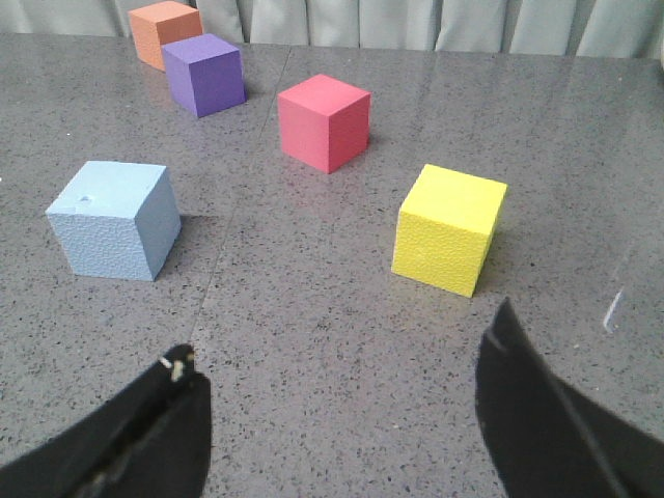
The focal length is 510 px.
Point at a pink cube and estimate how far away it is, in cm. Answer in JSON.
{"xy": [324, 111], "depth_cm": 44.0}
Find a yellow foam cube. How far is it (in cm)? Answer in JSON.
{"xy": [450, 208], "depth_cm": 34.1}
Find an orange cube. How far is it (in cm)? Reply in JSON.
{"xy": [162, 23], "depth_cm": 59.5}
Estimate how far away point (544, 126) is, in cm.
54.4
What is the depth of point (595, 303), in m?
0.36
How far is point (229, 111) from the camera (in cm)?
56.0
